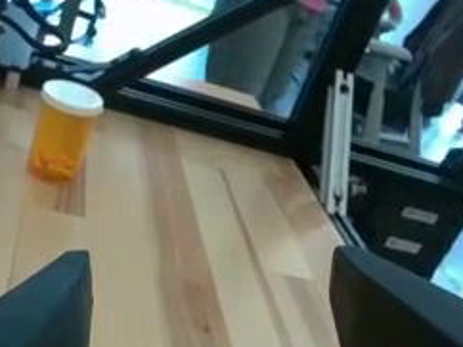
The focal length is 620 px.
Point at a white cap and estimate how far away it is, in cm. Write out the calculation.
Location: (67, 96)
Edge pixels: (42, 88), (102, 108)
Size in pixels = √((102 - 42)² + (108 - 88)²) = 63 px
True size ≈ 4.5 cm
Distance from the camera = focal length · true size / size in pixels = 620 · 4.5 / 63 = 44.3 cm
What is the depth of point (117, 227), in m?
0.435
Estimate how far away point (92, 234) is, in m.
0.418
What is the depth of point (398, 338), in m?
0.081
